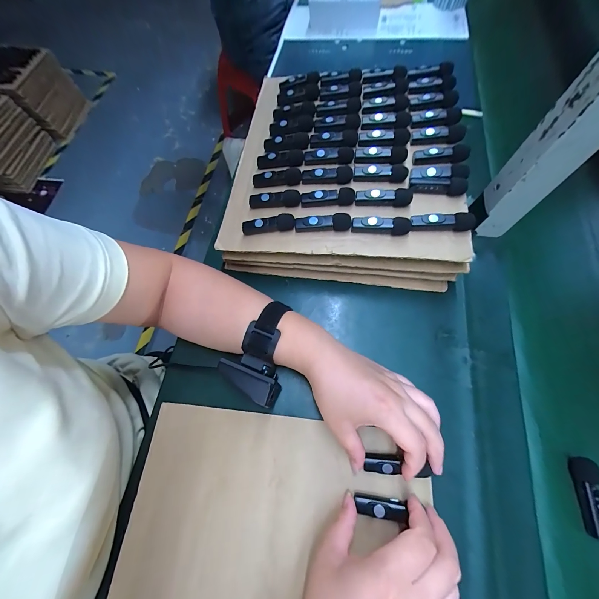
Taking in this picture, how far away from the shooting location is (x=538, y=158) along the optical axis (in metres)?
0.258

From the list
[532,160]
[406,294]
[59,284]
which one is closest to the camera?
[59,284]

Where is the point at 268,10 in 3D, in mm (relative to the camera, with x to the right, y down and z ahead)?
(-89, -831, 760)

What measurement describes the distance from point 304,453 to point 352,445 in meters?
0.058

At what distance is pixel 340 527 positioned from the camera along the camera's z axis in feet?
0.765

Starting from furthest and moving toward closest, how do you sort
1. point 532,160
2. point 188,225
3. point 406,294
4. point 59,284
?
point 188,225 → point 406,294 → point 532,160 → point 59,284

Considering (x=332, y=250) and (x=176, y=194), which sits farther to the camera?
(x=176, y=194)

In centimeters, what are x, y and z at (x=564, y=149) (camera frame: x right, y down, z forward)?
(23.9, -13.5, 24.2)

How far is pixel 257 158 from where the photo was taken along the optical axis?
370mm

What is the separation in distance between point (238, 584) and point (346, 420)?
0.182 meters

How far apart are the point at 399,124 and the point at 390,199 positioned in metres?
0.122

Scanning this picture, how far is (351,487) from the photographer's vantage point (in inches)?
10.83

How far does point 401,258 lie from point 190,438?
0.305m

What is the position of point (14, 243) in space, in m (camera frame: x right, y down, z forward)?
(-0.188, -0.037, 0.174)

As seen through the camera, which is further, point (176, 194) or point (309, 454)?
point (176, 194)

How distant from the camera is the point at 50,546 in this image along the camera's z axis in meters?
0.187

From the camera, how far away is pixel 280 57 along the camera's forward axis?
0.552 m

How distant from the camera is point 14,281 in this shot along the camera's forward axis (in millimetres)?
174

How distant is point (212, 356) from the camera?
0.321 metres

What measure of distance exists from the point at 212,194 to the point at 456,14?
1.104 meters

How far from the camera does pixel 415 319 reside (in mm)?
337

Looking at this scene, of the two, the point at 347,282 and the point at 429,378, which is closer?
the point at 429,378

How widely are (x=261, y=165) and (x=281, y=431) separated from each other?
1.121 ft
